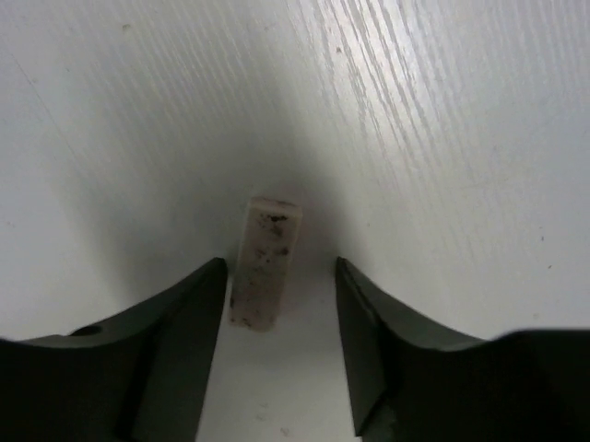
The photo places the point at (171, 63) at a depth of 12.3 cm.
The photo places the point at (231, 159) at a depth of 13.4 cm.
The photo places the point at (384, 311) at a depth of 9.1 cm.
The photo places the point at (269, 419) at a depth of 17.9 cm.
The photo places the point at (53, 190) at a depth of 13.8 cm.
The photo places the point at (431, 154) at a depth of 13.3 cm.
